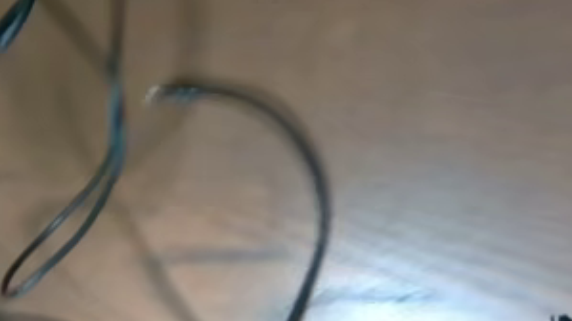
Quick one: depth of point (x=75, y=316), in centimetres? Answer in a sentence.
Point (x=75, y=316) sits 42.2 cm from the camera.
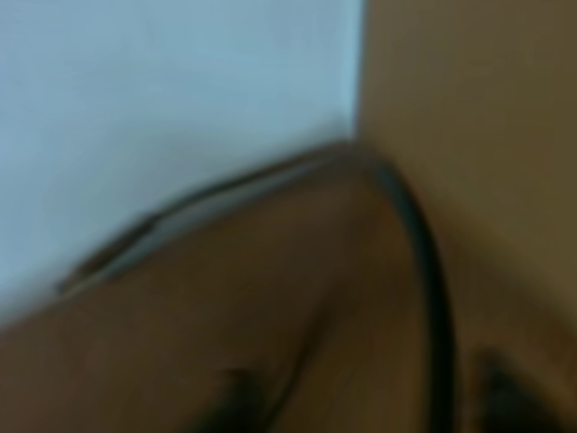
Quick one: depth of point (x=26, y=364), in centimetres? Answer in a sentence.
Point (x=26, y=364) sits 33.5 cm from the camera.
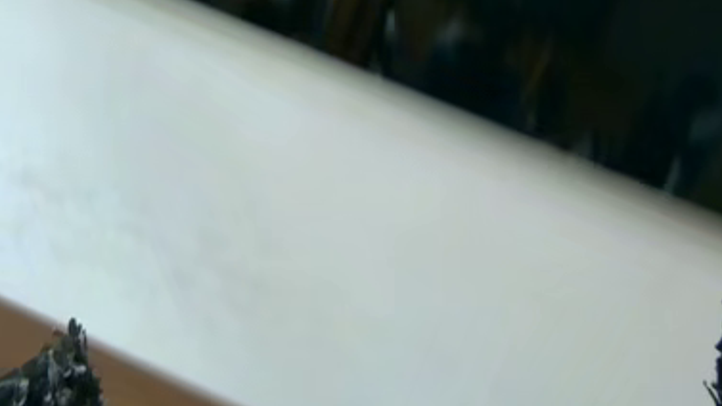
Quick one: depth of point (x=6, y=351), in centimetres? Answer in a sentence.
Point (x=6, y=351) sits 63.4 cm from the camera.
